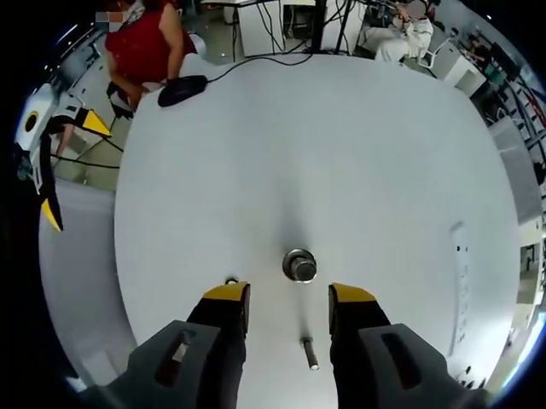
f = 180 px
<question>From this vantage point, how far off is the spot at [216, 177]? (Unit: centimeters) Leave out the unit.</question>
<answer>23.1</answer>
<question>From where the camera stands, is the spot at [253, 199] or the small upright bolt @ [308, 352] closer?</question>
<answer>small upright bolt @ [308, 352]</answer>
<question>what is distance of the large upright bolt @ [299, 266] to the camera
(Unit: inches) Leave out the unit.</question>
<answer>5.5</answer>
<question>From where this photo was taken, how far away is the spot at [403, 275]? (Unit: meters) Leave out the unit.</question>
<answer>0.194</answer>
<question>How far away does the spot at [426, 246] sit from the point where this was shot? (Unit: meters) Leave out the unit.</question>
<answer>0.202</answer>
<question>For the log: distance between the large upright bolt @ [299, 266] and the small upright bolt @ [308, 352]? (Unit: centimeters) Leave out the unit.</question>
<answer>11.3</answer>
